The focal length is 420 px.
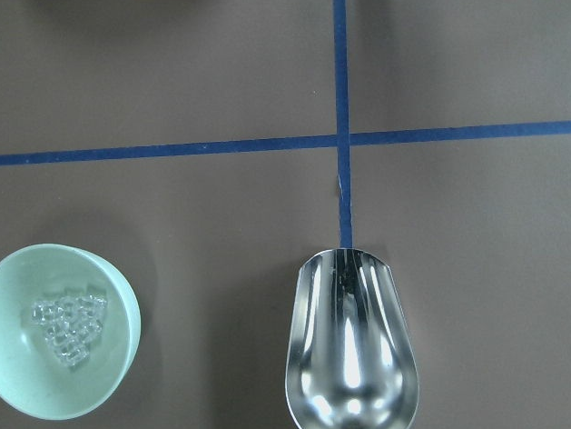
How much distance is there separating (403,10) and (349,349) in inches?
10.74

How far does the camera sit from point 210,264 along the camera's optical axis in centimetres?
36.4

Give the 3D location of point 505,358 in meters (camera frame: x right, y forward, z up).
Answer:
(0.174, 0.332, -0.114)

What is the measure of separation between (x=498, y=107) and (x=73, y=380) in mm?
421

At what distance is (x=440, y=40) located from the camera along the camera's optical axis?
1.101 feet

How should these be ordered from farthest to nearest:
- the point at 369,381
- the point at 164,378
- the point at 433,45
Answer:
the point at 164,378 > the point at 433,45 > the point at 369,381

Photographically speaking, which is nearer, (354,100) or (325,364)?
(325,364)

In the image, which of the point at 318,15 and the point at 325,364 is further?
the point at 318,15

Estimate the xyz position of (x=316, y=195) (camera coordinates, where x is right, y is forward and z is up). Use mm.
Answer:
(26, 351, 16)

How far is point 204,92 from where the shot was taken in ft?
1.190

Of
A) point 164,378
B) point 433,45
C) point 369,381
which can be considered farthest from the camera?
point 164,378

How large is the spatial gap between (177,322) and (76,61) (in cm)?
25.1

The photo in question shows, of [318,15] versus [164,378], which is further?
[164,378]

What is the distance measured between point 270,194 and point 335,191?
55 mm

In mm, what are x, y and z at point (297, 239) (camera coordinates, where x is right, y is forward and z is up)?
(10, 354, -21)

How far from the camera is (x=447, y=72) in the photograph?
0.335m

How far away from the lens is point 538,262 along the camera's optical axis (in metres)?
0.328

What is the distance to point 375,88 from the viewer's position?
343 millimetres

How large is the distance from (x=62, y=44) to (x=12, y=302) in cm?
23.6

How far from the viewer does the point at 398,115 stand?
34.1 cm

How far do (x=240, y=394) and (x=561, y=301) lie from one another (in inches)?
10.66

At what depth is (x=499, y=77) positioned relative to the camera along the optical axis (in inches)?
12.99

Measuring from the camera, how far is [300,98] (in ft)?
1.153
